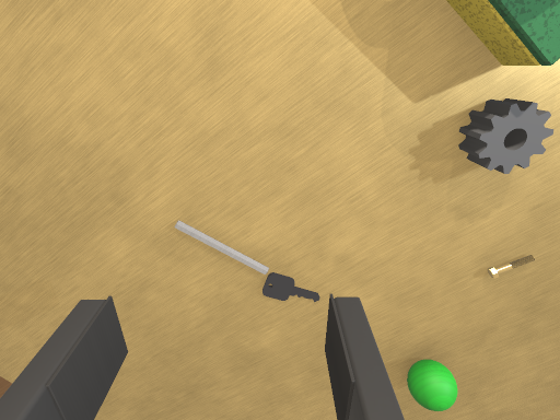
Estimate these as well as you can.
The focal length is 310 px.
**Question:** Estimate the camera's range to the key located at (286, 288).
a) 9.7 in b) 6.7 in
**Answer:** a

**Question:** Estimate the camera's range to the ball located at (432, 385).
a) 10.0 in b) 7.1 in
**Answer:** a

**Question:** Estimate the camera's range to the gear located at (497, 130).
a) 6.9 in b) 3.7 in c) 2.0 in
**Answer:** a

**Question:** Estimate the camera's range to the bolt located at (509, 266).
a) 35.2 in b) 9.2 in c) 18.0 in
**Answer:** b

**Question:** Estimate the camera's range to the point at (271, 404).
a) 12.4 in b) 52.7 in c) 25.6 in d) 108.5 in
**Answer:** a

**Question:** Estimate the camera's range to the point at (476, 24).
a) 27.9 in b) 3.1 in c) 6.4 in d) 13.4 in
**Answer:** c

